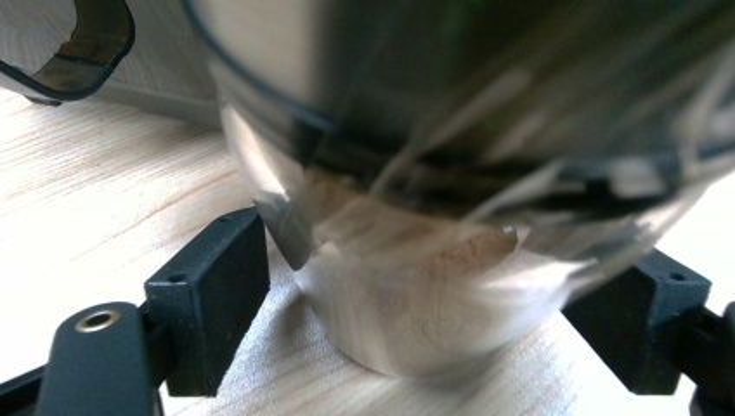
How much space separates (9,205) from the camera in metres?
0.125

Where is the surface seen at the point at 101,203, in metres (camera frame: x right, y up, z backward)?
(-0.094, 0.002, -0.131)

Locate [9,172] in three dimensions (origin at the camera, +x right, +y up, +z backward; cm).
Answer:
(-12.7, 1.3, -13.3)

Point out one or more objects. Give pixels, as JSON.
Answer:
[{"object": "cup", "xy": [434, 295]}]

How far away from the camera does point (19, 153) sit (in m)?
0.138

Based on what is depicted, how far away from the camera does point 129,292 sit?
11.3cm

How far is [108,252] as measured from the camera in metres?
0.121

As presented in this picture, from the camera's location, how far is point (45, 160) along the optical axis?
0.453 feet

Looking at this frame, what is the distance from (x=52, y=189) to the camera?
13.2cm

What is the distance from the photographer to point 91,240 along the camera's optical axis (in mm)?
123

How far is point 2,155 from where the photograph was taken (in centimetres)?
13.6
